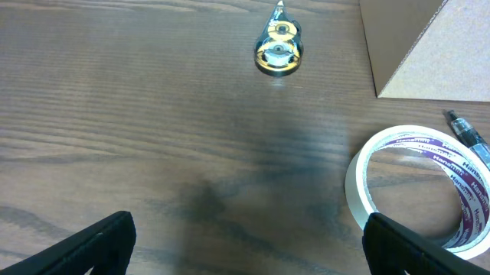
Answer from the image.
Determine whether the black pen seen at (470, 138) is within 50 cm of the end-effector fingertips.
Yes
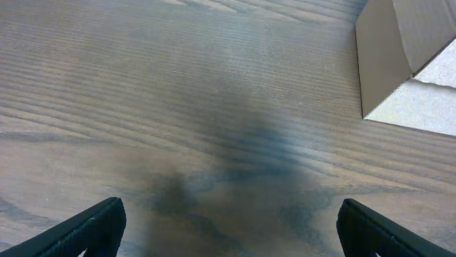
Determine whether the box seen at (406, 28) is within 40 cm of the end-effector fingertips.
Yes
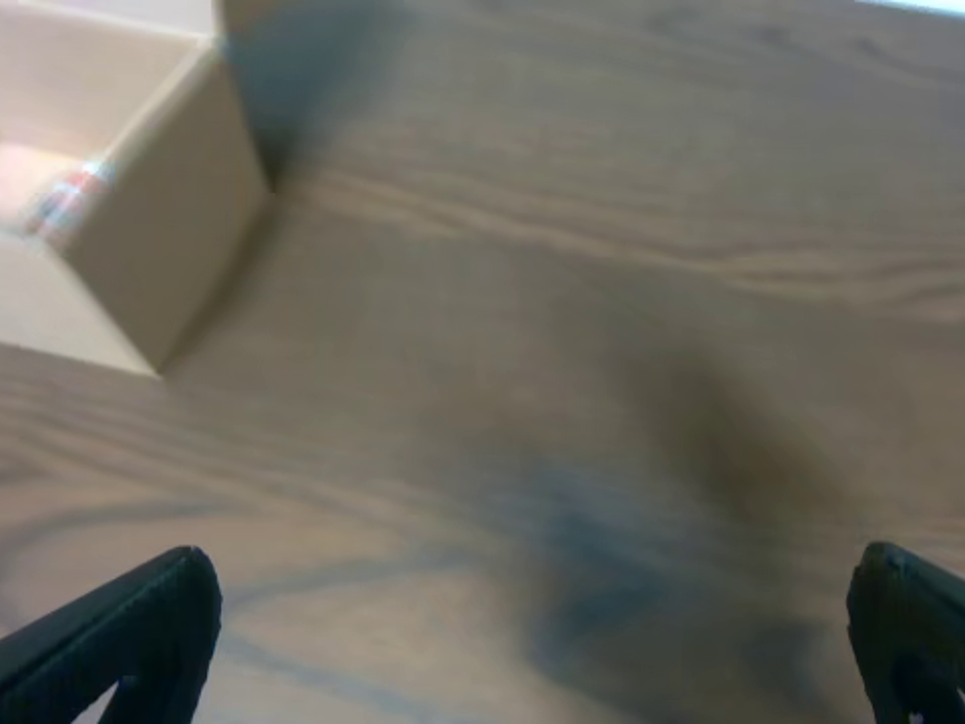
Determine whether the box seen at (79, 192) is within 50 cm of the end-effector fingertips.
Yes
